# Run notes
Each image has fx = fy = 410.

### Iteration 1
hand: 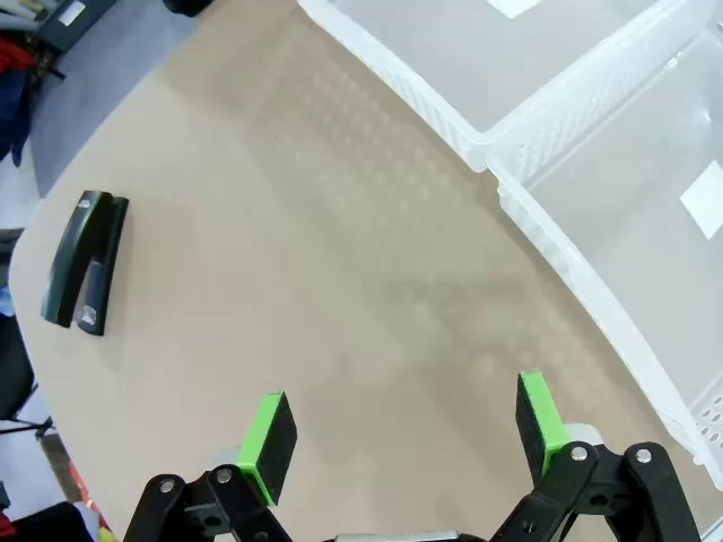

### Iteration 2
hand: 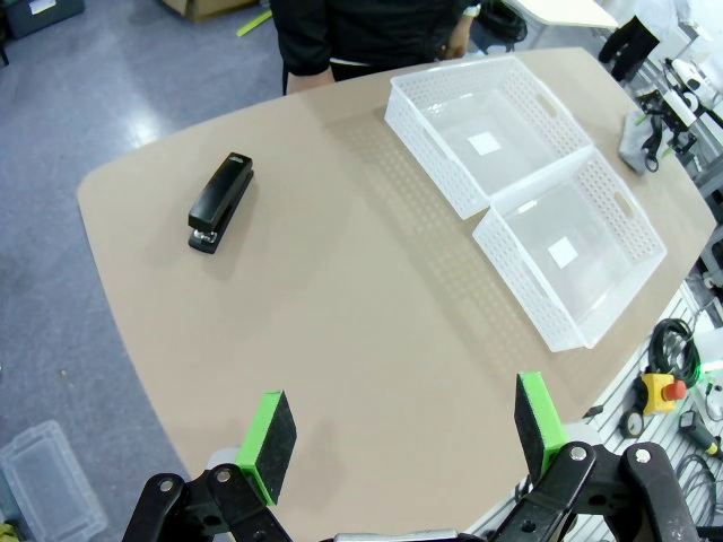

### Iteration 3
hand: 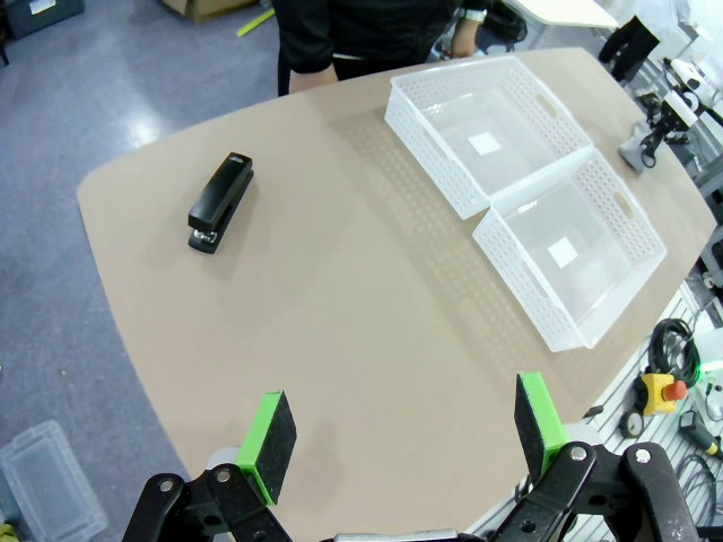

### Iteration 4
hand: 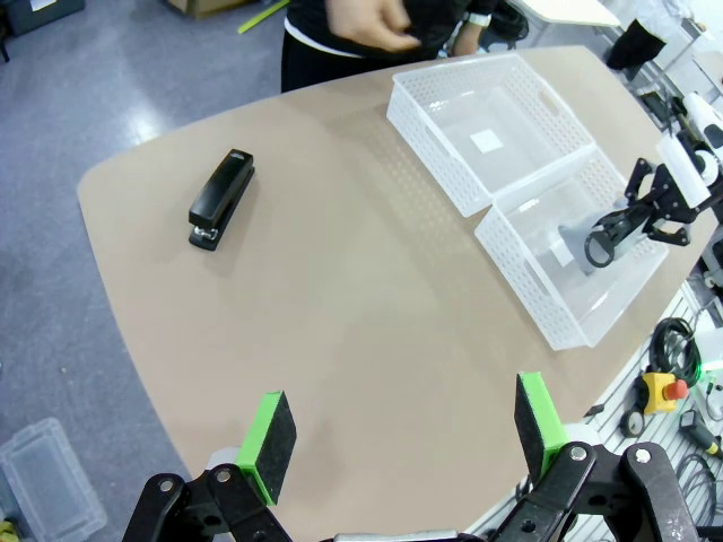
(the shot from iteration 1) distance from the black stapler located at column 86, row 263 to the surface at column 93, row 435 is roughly 16.0 cm
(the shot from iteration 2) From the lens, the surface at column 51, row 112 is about 144.0 cm away.
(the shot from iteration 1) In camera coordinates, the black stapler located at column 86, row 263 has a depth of 27.3 cm.
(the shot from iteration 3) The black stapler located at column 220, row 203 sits 40.6 cm from the camera.
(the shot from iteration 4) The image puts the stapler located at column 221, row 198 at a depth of 40.4 cm.
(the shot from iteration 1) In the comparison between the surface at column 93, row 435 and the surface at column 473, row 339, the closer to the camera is the surface at column 473, row 339.
